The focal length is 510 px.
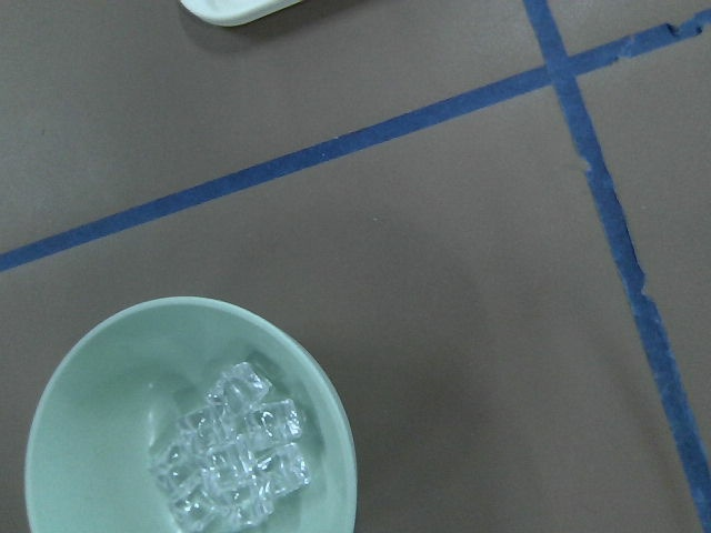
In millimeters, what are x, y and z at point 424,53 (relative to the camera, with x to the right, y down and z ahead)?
(32, -101, 245)

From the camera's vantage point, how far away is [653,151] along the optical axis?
0.719 feet

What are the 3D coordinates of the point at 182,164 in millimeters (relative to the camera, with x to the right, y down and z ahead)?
(-91, -52, 268)

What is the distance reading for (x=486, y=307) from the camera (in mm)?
228

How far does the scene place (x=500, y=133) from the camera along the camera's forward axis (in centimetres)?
23.4

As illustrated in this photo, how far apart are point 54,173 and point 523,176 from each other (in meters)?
0.249

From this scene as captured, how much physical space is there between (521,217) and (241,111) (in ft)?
0.487

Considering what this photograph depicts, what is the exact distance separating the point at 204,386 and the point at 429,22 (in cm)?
20.3

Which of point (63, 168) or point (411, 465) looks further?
point (63, 168)

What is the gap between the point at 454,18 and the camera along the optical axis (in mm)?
244

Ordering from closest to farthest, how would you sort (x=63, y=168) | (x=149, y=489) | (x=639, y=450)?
(x=639, y=450) < (x=149, y=489) < (x=63, y=168)

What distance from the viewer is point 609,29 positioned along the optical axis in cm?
22.8

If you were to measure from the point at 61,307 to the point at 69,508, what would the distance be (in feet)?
0.350

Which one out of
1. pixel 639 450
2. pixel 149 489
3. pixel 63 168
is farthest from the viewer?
pixel 63 168

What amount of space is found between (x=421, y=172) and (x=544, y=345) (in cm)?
9.5

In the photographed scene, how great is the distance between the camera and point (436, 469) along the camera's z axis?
22.6 cm

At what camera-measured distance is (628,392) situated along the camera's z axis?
0.212 m

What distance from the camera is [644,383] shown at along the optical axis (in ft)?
0.693

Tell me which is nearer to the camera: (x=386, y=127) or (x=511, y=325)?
(x=511, y=325)

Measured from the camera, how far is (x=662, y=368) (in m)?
0.210

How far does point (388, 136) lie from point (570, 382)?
0.451 ft

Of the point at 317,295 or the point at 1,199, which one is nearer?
the point at 317,295

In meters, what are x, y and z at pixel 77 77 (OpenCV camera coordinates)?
(-0.158, -0.106, 0.289)
